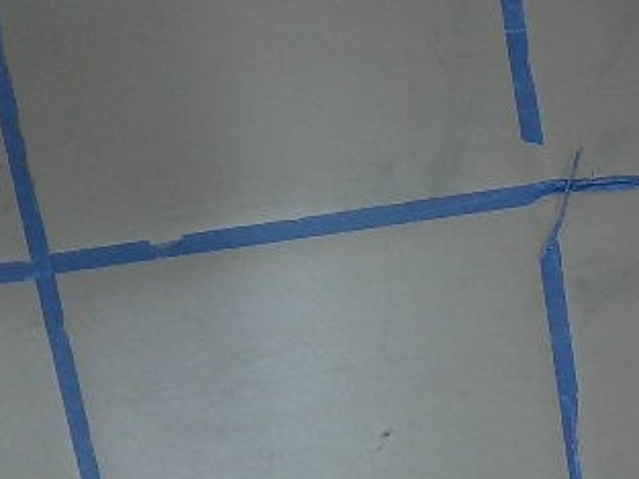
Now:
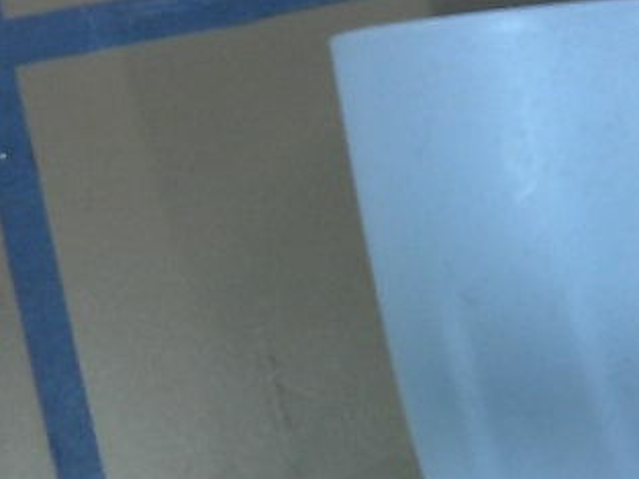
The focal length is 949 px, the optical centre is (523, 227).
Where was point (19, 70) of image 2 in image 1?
out of view
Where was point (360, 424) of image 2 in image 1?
out of view
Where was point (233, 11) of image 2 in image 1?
out of view
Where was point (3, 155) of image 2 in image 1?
out of view
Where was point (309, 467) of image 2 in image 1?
out of view
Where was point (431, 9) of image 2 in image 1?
out of view
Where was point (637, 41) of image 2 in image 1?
out of view
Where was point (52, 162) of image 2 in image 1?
out of view
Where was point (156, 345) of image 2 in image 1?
out of view
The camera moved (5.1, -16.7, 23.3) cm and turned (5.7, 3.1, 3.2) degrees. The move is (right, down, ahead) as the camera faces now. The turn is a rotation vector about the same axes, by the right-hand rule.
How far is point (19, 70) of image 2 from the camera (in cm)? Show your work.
Match in image 1: out of view, so can't triangulate
Estimated depth ≈ 19.7 cm
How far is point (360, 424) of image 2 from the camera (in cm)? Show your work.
Match in image 1: out of view, so can't triangulate
Estimated depth ≈ 20.6 cm
